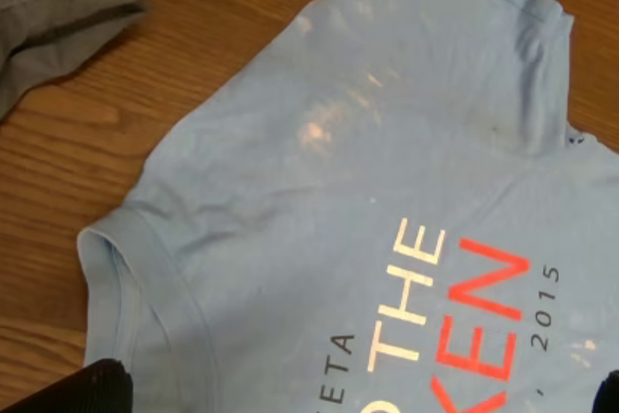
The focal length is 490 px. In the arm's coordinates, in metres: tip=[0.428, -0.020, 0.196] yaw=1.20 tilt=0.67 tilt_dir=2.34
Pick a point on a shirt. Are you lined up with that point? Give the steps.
Shirt: at (386, 260)
Spot straight below the gripper: (255, 318)
Gap right in the picture ≈ 0.080 m
Gap up in the picture ≈ 0.035 m
Picture right, in the arm's axes = (cos(yaw), sin(yaw)) = (cos(1.20), sin(1.20)) = (0.362, 0.932)
Picture up, in the arm's axes = (-sin(yaw), cos(yaw)) = (-0.932, 0.362)
Move = gap right * picture right + gap up * picture up = 0.080 * (0.362, 0.932) + 0.035 * (-0.932, 0.362) = (-0.004, 0.087) m
New position = tip + move = (0.428, -0.020) + (-0.004, 0.087) = (0.424, 0.067) m
Length of the move = sqrt((-0.004)^2 + 0.087^2) = 0.087 m
Lined up (within 0.02 m)? 0.087 >= 0.02, so no
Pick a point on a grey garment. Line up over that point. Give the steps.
Grey garment: at (3, 9)
Spot straight below the gripper: (255, 318)
Gap right in the picture ≈ -0.120 m
Gap up in the picture ≈ 0.137 m
Picture right, in the arm's axes = (cos(yaw), sin(yaw)) = (cos(1.20), sin(1.20)) = (0.362, 0.932)
Picture up, in the arm's axes = (-sin(yaw), cos(yaw)) = (-0.932, 0.362)
Move = gap right * picture right + gap up * picture up = -0.120 * (0.362, 0.932) + 0.137 * (-0.932, 0.362) = (-0.171, -0.062) m
New position = tip + move = (0.428, -0.020) + (-0.171, -0.062) = (0.257, -0.082) m
Length of the move = sqrt((-0.171)^2 + (-0.062)^2) = 0.182 m
Lined up already (within 0.02 m)? 0.182 >= 0.02, so no
